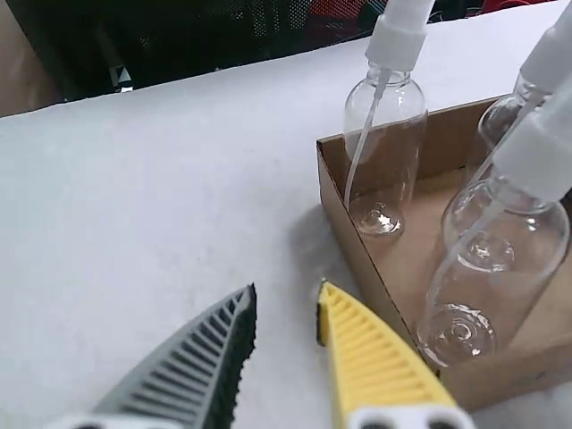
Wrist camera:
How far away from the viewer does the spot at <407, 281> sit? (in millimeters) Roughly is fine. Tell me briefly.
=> Depth: 247 millimetres.
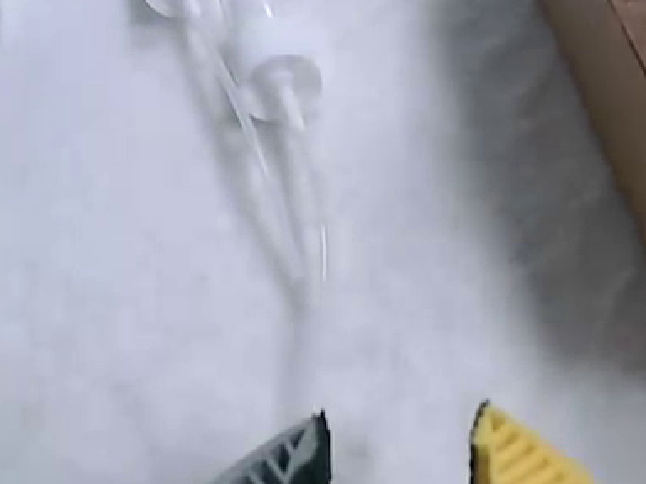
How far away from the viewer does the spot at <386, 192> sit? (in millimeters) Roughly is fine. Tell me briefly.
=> Depth: 199 millimetres.
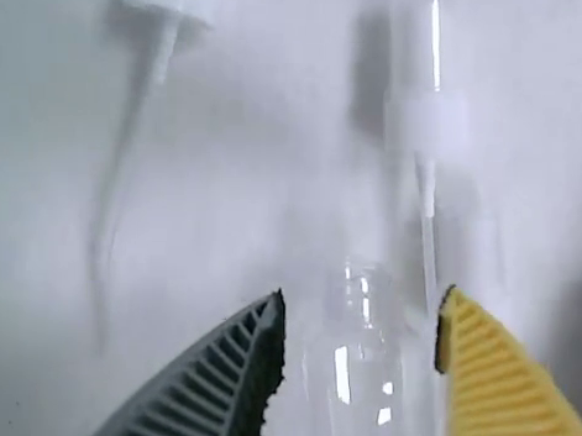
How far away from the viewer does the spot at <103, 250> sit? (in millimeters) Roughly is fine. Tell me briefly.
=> Depth: 175 millimetres.
